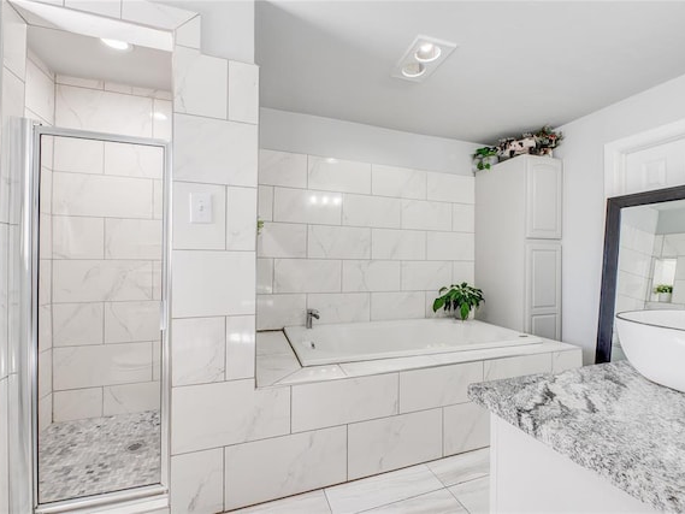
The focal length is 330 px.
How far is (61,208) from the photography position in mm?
1566

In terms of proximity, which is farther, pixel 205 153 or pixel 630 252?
pixel 630 252

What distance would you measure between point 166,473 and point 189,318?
72cm

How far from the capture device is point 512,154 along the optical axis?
2.94 meters

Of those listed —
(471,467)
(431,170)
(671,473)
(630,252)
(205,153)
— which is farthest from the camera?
(431,170)

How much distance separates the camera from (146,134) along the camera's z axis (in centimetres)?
229

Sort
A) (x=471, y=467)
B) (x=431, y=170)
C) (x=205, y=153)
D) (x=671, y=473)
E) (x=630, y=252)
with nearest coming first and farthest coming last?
(x=671, y=473) → (x=205, y=153) → (x=471, y=467) → (x=630, y=252) → (x=431, y=170)

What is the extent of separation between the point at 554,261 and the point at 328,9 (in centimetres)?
259

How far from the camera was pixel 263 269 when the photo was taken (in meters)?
2.67

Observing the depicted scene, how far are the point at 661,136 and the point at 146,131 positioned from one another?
3.45 m

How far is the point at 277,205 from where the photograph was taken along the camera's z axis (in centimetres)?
268

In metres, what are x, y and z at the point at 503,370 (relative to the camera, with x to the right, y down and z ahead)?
(0.98, 0.68, 1.97)

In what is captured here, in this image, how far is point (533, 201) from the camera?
9.04ft

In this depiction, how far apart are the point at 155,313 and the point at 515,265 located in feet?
8.85

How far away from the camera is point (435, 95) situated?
7.78ft

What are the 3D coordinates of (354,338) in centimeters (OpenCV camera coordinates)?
(10, 68, 274)

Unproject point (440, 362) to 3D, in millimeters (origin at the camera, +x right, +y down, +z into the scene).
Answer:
(554, 599, 1856)

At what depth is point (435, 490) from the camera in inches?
63.9

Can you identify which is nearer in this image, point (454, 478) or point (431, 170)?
point (454, 478)

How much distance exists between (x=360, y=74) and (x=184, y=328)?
1.83m

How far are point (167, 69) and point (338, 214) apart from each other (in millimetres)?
1533

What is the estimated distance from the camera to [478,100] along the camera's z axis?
2422 mm

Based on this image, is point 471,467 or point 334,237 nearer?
point 471,467
